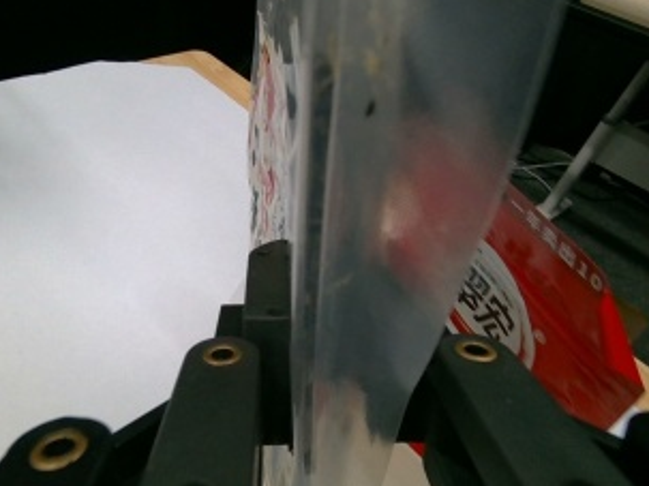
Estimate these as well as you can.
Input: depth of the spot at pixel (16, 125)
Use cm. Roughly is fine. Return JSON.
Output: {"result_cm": 49}
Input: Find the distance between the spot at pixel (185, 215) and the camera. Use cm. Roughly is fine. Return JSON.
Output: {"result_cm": 45}
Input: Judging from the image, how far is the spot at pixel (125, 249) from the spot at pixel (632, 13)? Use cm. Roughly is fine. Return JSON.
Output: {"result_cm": 113}
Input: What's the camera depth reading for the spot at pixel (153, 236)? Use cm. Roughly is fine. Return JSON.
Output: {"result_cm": 42}
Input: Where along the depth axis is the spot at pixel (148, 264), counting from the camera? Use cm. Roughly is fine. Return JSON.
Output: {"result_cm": 40}
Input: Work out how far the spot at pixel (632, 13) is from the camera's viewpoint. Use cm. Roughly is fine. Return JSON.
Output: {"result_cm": 103}
